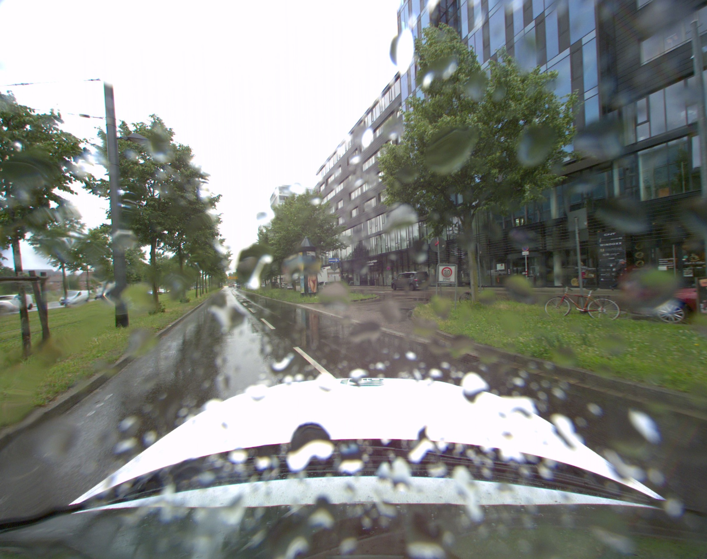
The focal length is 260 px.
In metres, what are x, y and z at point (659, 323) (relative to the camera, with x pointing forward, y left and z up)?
(6.37, -7.26, -1.09)

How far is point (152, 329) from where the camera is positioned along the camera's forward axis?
862cm

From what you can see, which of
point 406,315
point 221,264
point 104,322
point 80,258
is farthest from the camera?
point 221,264

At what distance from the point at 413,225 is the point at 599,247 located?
1978 cm

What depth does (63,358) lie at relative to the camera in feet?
16.8

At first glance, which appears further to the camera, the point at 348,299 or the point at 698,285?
the point at 348,299

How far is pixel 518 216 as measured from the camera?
32.1m

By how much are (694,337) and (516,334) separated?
271 centimetres

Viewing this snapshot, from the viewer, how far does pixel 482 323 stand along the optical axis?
683 centimetres

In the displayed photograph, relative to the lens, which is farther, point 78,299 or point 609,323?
point 78,299

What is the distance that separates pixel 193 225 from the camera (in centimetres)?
1442

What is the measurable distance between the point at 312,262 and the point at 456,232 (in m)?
16.8

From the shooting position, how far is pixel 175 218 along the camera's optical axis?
44.4 feet

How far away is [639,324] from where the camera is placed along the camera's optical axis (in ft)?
20.0

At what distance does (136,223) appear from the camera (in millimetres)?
13275

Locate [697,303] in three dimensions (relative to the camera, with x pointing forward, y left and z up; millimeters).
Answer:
(5532, -7100, -532)

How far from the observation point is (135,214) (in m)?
12.7

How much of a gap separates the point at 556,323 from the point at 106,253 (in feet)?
166

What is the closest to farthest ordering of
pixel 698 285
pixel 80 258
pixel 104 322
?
pixel 698 285 → pixel 104 322 → pixel 80 258

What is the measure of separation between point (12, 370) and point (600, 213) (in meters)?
25.4

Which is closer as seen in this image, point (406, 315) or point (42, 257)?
point (406, 315)

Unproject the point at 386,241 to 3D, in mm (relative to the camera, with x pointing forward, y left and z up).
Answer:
(39542, -4147, 5289)

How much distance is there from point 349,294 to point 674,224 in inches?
862
